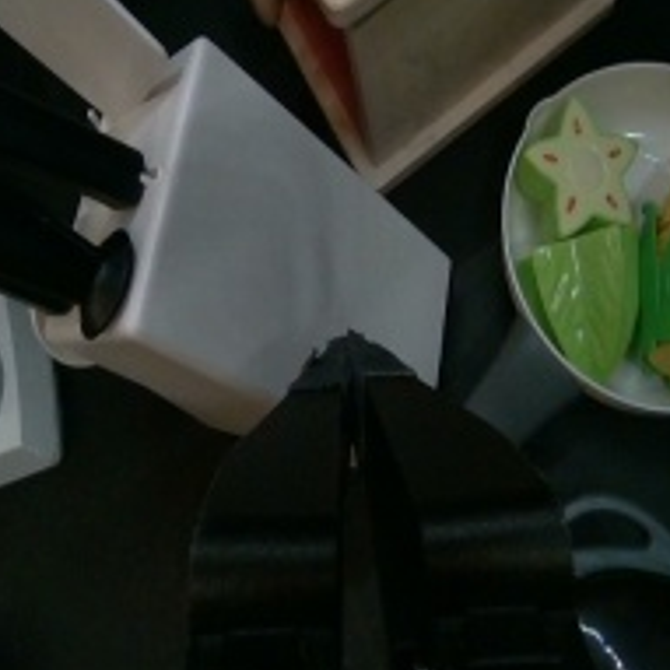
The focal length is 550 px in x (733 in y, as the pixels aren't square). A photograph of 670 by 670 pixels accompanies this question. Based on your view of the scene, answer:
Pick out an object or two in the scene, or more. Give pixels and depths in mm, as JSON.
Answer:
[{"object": "holder", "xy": [278, 250], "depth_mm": 174}]

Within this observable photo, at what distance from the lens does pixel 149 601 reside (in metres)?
0.260

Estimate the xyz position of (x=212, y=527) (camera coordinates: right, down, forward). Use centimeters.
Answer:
(-1.7, 1.9, 7.5)

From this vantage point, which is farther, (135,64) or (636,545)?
(636,545)

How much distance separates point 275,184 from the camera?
6.83 inches

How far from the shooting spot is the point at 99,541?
0.272m

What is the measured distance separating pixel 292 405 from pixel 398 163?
7.65 inches

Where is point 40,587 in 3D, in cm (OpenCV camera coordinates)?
(-14.6, 9.4, 27.2)

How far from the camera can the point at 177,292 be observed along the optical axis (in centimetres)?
14.8

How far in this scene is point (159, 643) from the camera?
0.254 meters

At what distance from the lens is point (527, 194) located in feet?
0.814

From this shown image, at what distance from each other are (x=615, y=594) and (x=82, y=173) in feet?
0.625

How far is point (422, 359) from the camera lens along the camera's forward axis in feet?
0.756

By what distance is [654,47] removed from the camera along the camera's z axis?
281 mm

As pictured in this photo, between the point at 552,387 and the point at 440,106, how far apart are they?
0.118 metres

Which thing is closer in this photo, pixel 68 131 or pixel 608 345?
pixel 68 131

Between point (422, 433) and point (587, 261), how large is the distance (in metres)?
0.151
